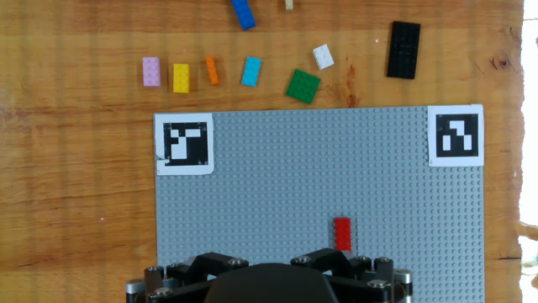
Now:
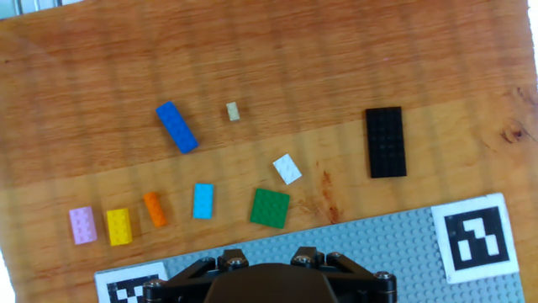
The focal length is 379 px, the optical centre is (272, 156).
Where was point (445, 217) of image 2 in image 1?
[437, 115]
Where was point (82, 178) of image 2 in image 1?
[156, 35]
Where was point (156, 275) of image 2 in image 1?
[205, 123]
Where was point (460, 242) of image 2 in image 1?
[444, 136]
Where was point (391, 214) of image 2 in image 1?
[396, 107]
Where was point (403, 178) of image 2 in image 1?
[411, 80]
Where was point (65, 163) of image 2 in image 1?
[143, 20]
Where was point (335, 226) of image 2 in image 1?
[351, 110]
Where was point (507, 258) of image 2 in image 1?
[476, 154]
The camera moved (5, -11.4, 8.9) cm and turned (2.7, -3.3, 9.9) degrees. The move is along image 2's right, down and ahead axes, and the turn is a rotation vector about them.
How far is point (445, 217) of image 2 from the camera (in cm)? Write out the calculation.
In image 1: (437, 115)
Lens distortion: small
Without the rotation = (437, 115) rotated by (-2.7, 3.3, -9.9) degrees = (454, 102)
Parallax in y = 102 − 217 = -115 px
Pixels from centre = 102 − 156 = -54 px
Depth = (focal length × move down − pixels from centre × move ahead) / parallax = (379 × (-11.4) − (-54) × 8.9) / (-115) = (-4320.6 − (-480.6)) / (-115) = -3840 / (-115) = 33.4 cm
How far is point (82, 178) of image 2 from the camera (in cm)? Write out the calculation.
In image 1: (156, 35)
Lens distortion: small
Without the rotation = (156, 35) rotated by (-2.7, 3.3, -9.9) degrees = (164, 75)
Parallax in y = 75 − 178 = -103 px
Pixels from centre = 75 − 156 = -81 px
Depth = (focal length × move down − pixels from centre × move ahead) / parallax = (379 × (-11.4) − (-81) × 8.9) / (-103) = (-4320.6 − (-720.9)) / (-103) = -3599.7 / (-103) = 34.9 cm
